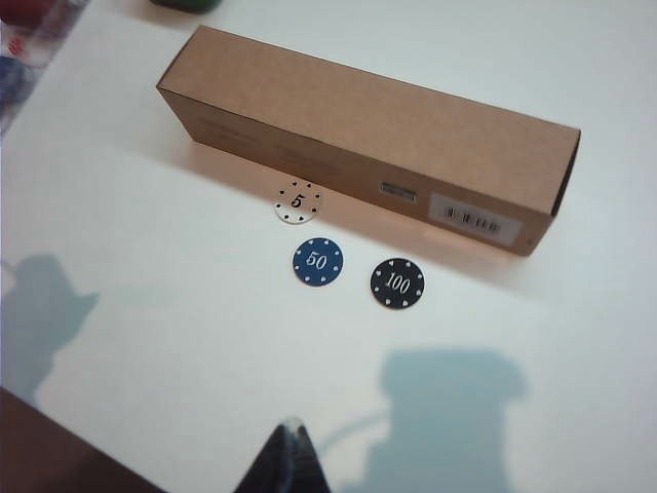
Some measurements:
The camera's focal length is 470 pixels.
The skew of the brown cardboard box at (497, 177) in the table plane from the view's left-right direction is 25°.
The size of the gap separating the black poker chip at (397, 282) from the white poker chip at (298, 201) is 2.6 inches.
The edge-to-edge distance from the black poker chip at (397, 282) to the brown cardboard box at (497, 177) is 1.2 inches.
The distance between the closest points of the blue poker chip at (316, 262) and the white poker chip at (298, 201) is 0.6 inches.
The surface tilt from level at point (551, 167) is 1°.
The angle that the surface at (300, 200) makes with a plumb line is 89°.
